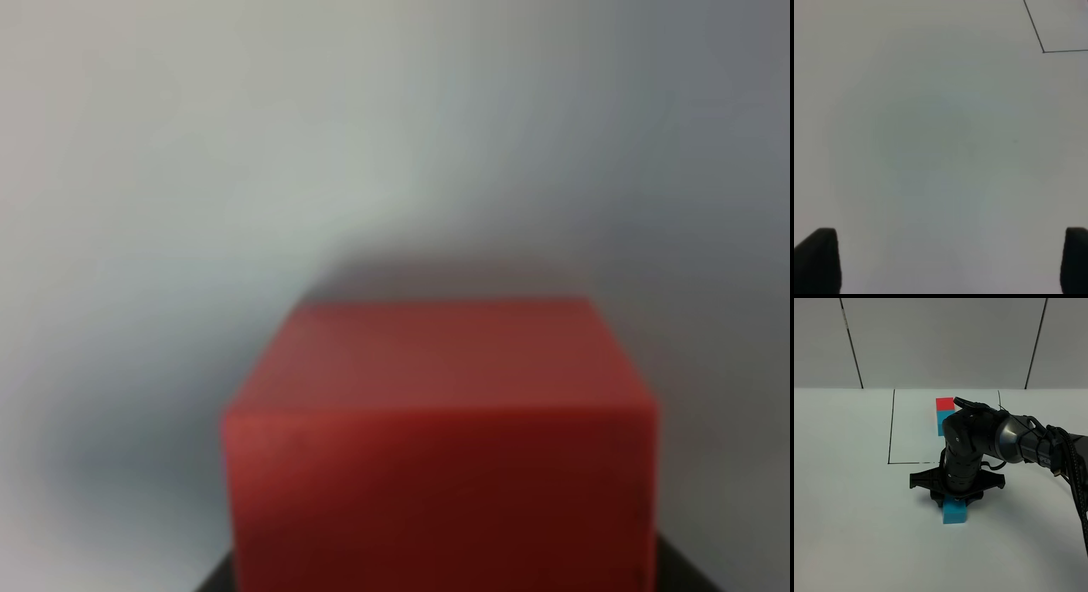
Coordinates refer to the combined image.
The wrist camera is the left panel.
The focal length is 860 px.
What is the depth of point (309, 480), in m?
0.09
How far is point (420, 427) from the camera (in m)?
0.09
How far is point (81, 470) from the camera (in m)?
0.14
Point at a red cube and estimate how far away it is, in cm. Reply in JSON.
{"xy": [438, 486], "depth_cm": 9.0}
